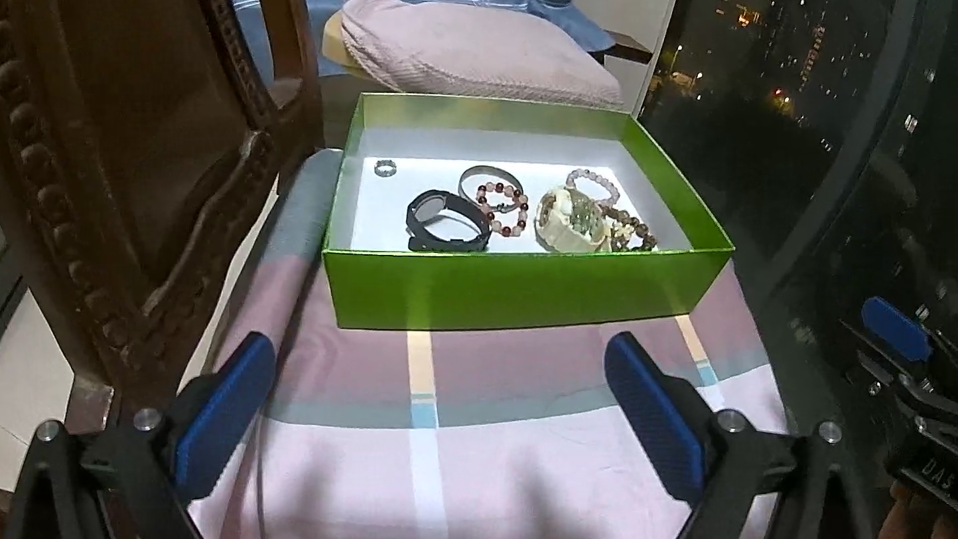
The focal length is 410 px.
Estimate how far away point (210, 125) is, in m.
0.191
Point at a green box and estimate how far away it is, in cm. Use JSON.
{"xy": [388, 287], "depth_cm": 22.7}
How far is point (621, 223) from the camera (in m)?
0.352
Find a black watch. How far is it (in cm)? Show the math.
Pixel: (424, 208)
Opposite edges: (406, 221), (488, 221)
Size in the image = 488 - 406 = 82 px
True size ≈ 6.5 cm
Distance from the camera = focal length * true size / size in the image = 410 * 6.5 / 82 = 32.5 cm
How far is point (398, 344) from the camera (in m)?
0.249
